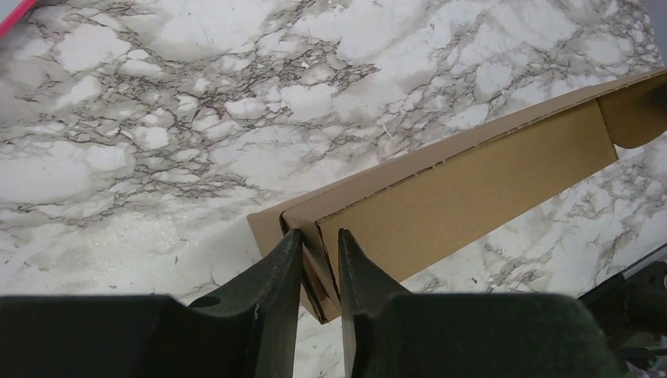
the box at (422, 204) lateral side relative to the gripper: Right.
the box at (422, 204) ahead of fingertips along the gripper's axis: 0.04 m.
